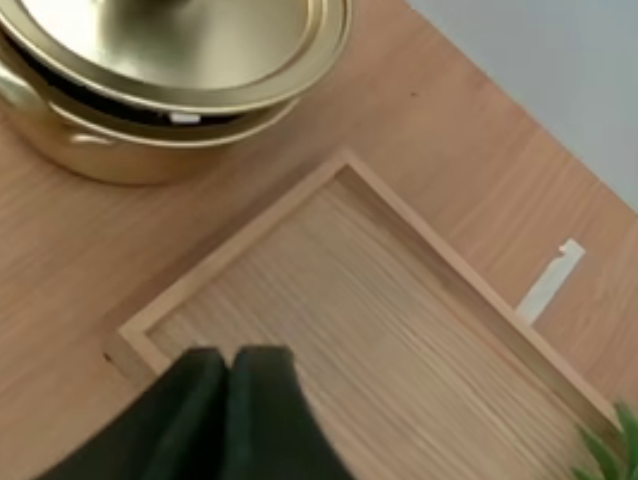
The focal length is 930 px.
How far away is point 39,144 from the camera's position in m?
0.418

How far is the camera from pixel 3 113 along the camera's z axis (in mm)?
438

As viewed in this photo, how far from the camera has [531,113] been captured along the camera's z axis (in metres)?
0.578

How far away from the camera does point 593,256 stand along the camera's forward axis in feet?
1.772

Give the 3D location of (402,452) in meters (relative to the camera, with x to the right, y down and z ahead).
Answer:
(0.038, 0.094, 0.426)

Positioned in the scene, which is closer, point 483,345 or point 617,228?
point 483,345

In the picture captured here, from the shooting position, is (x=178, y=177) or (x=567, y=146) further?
(x=567, y=146)

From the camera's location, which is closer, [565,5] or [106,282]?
[106,282]

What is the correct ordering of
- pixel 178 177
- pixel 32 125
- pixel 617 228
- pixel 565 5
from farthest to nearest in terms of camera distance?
1. pixel 617 228
2. pixel 565 5
3. pixel 178 177
4. pixel 32 125

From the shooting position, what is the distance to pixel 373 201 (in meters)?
0.476

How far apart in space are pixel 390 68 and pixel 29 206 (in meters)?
0.234

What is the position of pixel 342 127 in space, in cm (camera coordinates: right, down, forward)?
(1.4, -6.3, 51.5)

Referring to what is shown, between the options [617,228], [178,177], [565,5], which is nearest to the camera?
[178,177]

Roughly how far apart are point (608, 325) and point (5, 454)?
0.320 meters

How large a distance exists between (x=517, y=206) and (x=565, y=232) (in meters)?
0.033

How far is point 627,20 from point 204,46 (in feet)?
0.824

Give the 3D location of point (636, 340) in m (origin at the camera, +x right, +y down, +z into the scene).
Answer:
(0.178, 0.056, 0.523)

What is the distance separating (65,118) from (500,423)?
24.6 centimetres

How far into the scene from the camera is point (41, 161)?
0.435 meters

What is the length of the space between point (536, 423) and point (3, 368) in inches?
9.74

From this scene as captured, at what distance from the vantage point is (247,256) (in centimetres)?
44.2

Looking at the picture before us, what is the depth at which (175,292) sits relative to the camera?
1.320ft

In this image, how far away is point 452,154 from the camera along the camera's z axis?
1.761 feet
